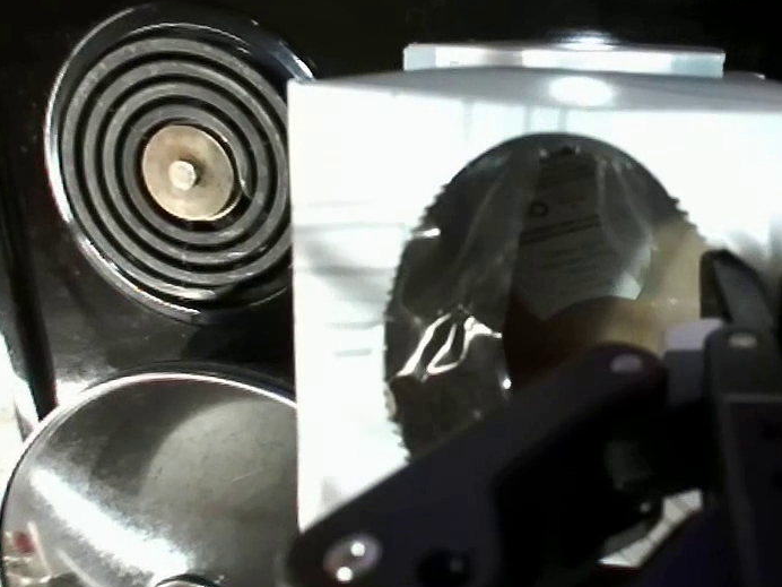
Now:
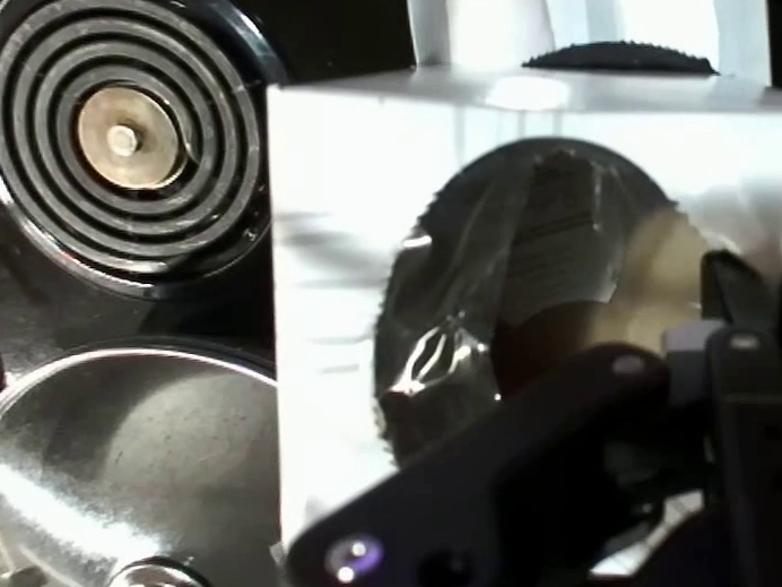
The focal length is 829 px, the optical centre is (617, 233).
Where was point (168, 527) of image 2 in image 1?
[203, 546]
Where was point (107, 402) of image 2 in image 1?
[153, 422]
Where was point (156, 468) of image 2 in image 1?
[193, 487]
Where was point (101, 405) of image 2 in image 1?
[146, 425]
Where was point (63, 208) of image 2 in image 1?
[124, 235]
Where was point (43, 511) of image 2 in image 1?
[87, 523]
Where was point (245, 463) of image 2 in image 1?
[277, 487]
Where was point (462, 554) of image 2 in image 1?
on the gripper
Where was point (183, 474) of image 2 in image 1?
[218, 494]
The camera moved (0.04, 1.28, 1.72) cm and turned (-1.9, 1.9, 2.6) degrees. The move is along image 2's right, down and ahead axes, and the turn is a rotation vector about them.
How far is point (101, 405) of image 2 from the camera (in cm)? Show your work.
Same point in image 1: (146, 425)
Lens distortion: small
Corrected for the turn = (146, 425) rotated by (1.9, -1.9, -2.6) degrees = (121, 422)
Shift in x = 121 - 101 = 20 px
Pixels from centre = 121 - 617 = -496 px
Depth = (focal length * move right - pixels from centre * move ahead) / shift = (829 * 0.04 - (-496) * 1.72) / 20 = (33.16 - (-853.12)) / 20 = 886.28 / 20 = 44.3 cm
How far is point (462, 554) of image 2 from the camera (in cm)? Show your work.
Same point in image 1: it moves with the camera, so can't triangulate
Depth ~ 8.8 cm
